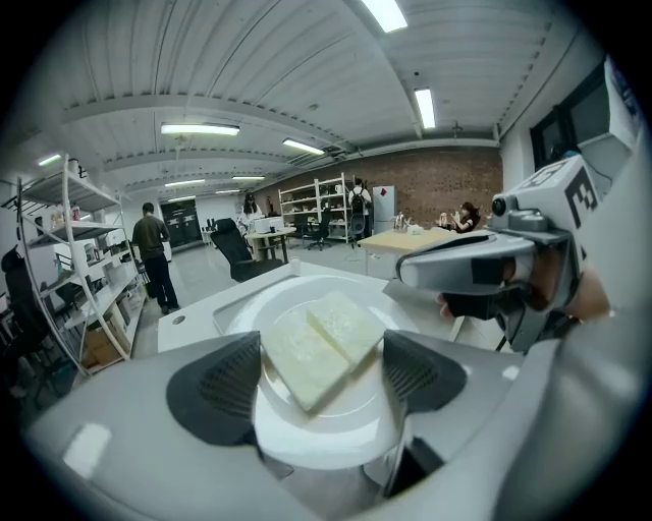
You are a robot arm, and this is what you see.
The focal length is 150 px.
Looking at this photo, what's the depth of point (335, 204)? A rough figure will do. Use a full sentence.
Point (335, 204) sits 388 centimeters from the camera.
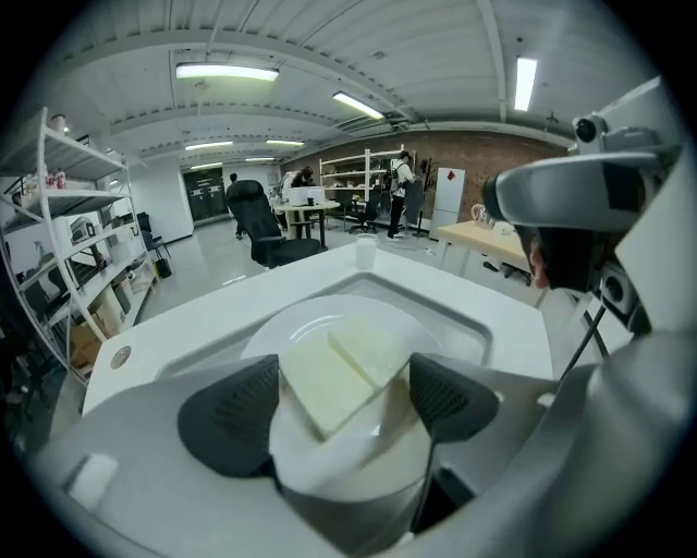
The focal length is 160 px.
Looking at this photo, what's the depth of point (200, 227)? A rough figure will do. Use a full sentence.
Point (200, 227) sits 392 centimeters from the camera.
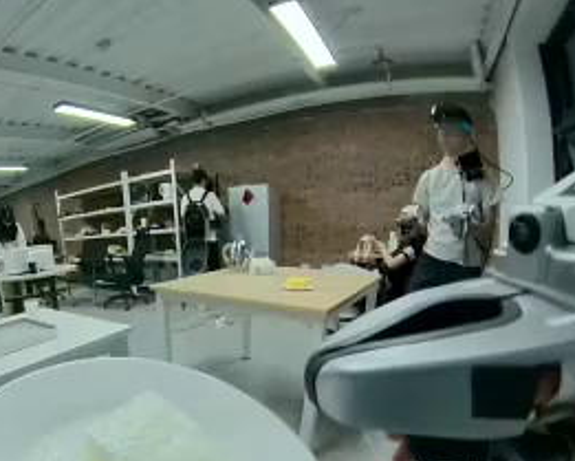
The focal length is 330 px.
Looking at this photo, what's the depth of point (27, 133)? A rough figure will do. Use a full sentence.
Point (27, 133) sits 343 centimeters from the camera.
